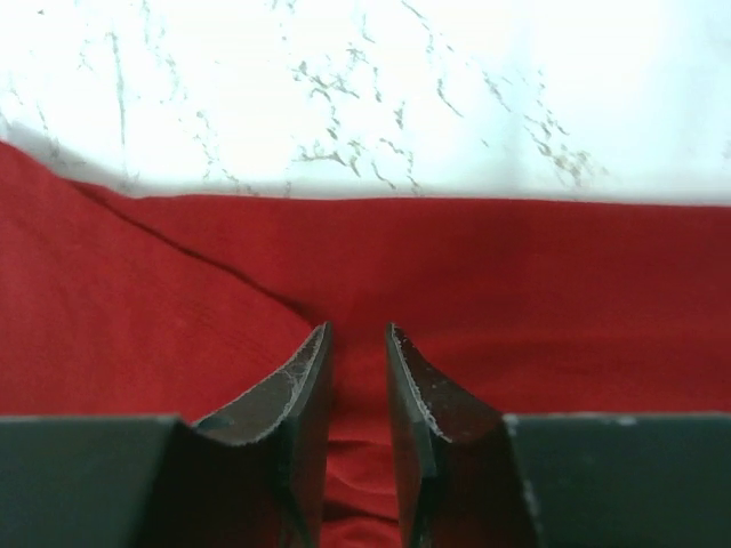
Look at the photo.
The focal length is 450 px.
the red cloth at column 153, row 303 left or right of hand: Left
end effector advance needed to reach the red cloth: 0.036 meters
